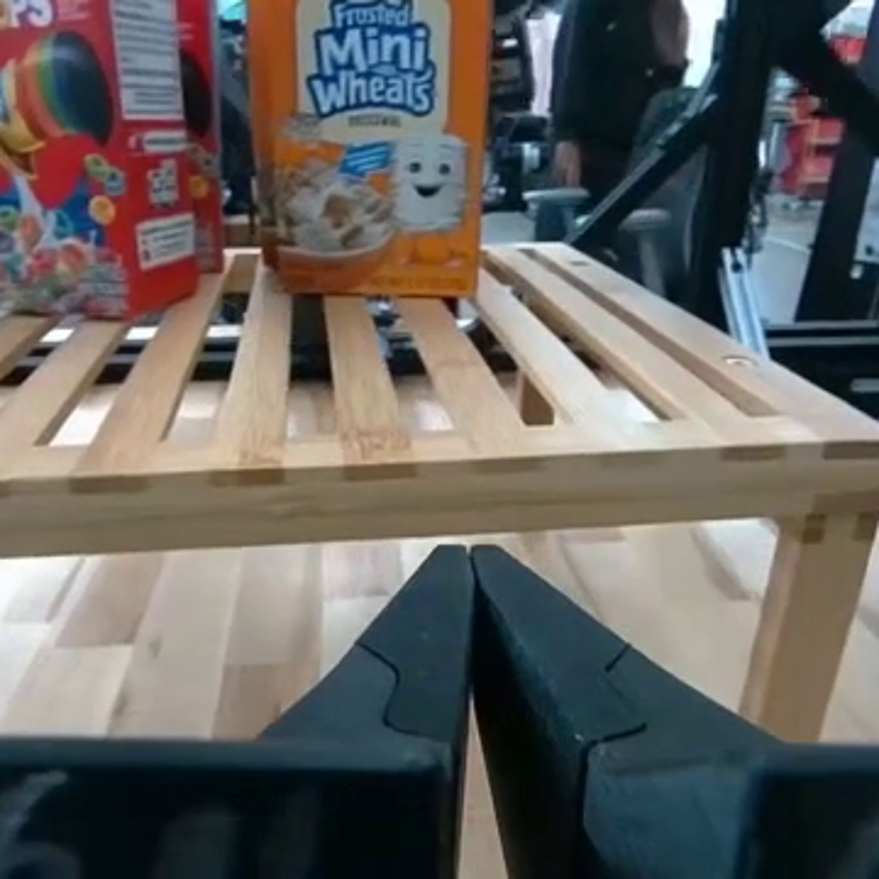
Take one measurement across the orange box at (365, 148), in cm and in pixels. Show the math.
Actual size ≈ 8.1 cm
Opposite edges: (255, 148), (484, 148)
Size in the image = 484 - 255 = 229 px
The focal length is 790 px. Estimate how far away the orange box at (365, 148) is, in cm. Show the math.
Depth = focal length · actual size / size in the image = 790 · 8.1 / 229 = 27.9 cm
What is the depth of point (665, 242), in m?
0.728
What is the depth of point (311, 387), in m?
0.229
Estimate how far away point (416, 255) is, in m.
0.283
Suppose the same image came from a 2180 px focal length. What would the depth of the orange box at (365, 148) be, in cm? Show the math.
Depth = focal length · actual size / size in the image = 2180 · 8.1 / 229 = 77.1 cm
